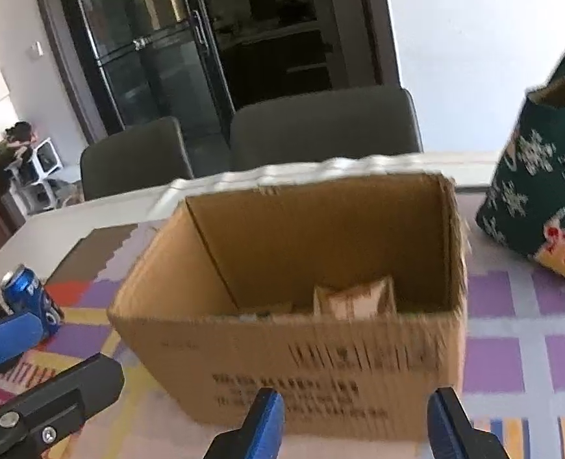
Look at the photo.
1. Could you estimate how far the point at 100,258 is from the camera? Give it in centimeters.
Close to 68.2 centimeters.
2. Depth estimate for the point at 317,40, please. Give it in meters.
The point at 317,40 sits about 3.136 meters away.
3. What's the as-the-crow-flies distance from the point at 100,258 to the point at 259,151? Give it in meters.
approx 0.363 meters
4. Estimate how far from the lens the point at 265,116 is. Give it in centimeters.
The camera is 77.1 centimeters from the point at 265,116.
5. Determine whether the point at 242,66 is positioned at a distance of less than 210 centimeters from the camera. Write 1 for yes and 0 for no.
0
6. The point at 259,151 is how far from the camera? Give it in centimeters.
Maybe 78.6 centimeters.
